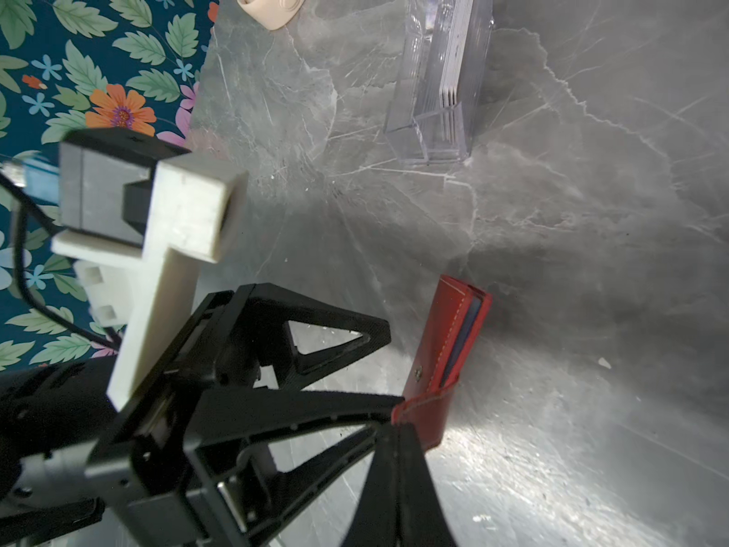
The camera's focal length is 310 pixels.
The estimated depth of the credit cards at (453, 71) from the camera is 15.4 centimetres.
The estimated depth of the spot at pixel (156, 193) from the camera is 10.4 centimetres.
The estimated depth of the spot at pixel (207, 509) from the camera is 11.5 centimetres.
